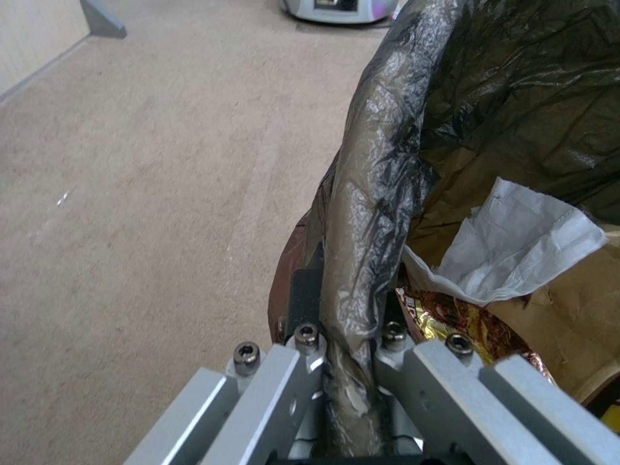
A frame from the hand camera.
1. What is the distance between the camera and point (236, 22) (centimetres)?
About 122 centimetres.
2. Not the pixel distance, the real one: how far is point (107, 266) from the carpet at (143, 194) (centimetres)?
About 15 centimetres.
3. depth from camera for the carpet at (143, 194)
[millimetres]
About 680 millimetres.
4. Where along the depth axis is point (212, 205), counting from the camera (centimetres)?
About 67 centimetres.
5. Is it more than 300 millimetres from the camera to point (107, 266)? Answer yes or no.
Yes.
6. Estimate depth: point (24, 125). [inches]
About 32 inches.
